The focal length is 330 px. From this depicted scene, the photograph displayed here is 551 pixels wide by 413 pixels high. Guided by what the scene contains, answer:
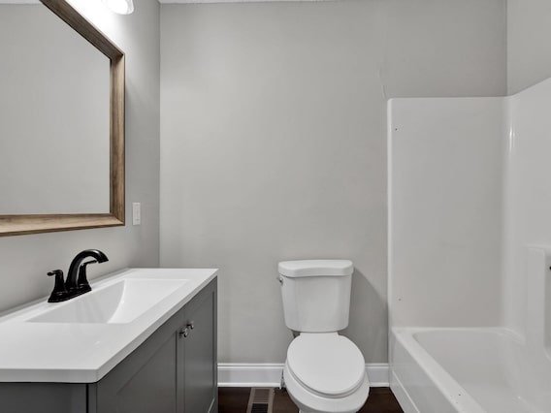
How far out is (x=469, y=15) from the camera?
195 centimetres

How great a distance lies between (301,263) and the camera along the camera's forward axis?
6.19ft

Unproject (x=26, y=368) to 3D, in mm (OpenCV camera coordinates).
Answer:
(-468, 306, 642)

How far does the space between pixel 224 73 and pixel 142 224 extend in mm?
1017

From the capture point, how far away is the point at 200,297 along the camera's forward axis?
1344 mm

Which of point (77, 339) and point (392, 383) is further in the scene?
point (392, 383)

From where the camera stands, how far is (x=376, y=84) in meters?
1.98

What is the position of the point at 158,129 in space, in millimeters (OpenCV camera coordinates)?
(-705, -467, 2033)

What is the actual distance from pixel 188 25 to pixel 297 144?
3.23 ft

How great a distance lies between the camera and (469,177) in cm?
190

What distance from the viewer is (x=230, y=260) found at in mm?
2039

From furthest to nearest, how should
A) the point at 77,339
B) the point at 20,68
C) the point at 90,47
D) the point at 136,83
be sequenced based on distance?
1. the point at 136,83
2. the point at 90,47
3. the point at 20,68
4. the point at 77,339

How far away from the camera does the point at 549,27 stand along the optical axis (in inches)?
65.5

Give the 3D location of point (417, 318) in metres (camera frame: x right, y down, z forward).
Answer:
(0.84, 0.66, 1.92)

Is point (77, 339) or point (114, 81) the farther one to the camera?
point (114, 81)

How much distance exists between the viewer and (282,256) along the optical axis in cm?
201

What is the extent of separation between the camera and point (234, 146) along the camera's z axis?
2.02 metres

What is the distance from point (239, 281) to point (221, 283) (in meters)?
0.11

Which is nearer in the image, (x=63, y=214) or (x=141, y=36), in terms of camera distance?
(x=63, y=214)

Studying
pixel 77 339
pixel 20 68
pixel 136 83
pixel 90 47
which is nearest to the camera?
pixel 77 339

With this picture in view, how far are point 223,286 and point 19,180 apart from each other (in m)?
1.24

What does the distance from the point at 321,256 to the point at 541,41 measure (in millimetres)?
1662

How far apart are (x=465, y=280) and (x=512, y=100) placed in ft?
3.53
